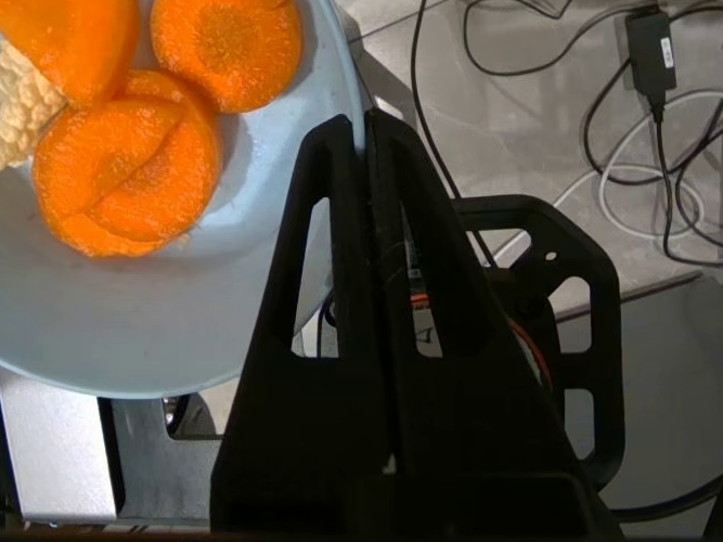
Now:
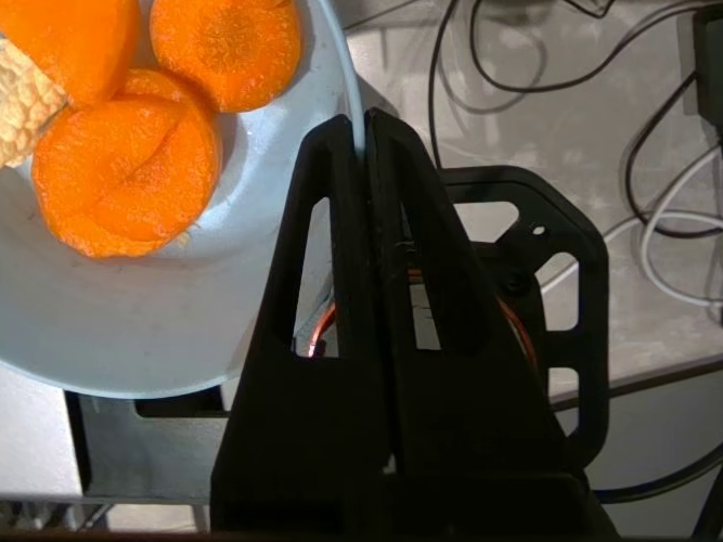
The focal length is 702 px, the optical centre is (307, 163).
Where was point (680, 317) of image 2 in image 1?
[633, 249]
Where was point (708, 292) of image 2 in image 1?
[653, 228]
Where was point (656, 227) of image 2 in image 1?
[609, 176]
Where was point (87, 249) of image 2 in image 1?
moved
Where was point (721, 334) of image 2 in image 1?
[667, 262]
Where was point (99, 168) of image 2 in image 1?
moved
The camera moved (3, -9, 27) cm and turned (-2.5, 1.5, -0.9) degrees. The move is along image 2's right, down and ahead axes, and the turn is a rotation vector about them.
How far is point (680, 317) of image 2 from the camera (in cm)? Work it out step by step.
In image 1: (633, 249)
Lens distortion: small
Corrected for the turn = (633, 249) rotated by (2.5, -1.5, 0.9) degrees = (608, 222)
Parallax in y = 222 - 317 = -95 px
Pixels from centre = 222 - 163 = 59 px
Depth = (focal length * move down - pixels from centre * move ahead) / parallax = (702 * (-9) - 59 * 27) / (-95) = (-6318 - 1593) / (-95) = -7911 / (-95) = 83.3 cm
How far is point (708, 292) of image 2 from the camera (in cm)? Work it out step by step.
In image 1: (653, 228)
Lens distortion: small
Corrected for the turn = (653, 228) rotated by (2.5, -1.5, 0.9) degrees = (629, 202)
Parallax in y = 202 - 292 = -90 px
Pixels from centre = 202 - 163 = 39 px
Depth = (focal length * move down - pixels from centre * move ahead) / parallax = (702 * (-9) - 39 * 27) / (-90) = (-6318 - 1053) / (-90) = -7371 / (-90) = 81.9 cm
